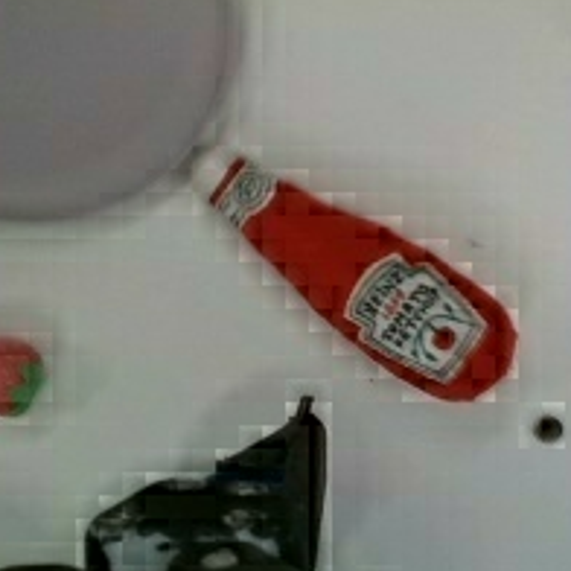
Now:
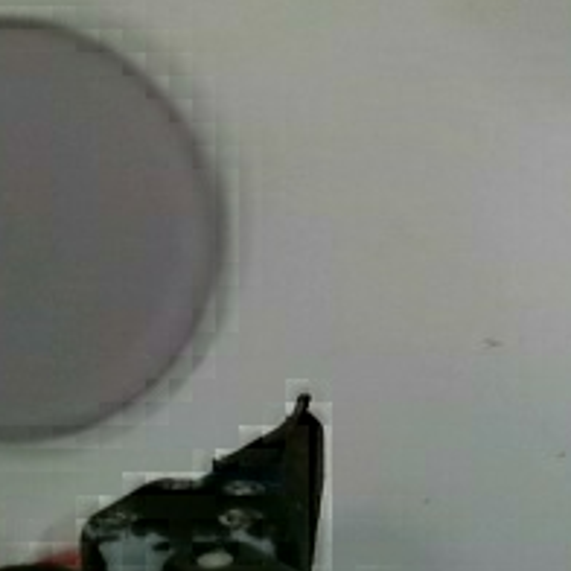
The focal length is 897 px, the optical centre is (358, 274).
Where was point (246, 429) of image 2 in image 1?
hidden
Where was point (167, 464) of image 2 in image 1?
hidden
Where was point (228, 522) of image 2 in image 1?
on the gripper
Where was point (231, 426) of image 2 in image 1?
hidden
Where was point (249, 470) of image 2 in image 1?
on the gripper
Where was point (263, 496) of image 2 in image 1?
on the gripper
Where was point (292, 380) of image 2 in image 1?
hidden
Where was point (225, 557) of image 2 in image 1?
on the gripper
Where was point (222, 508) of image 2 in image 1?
on the gripper
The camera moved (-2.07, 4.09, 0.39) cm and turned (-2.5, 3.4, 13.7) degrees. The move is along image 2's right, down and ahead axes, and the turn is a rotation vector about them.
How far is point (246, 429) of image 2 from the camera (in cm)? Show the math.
Same point in image 1: hidden, so can't triangulate
Depth ≈ 53.3 cm
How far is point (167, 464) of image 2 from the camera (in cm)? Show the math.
Same point in image 1: hidden, so can't triangulate
Depth ≈ 53.3 cm
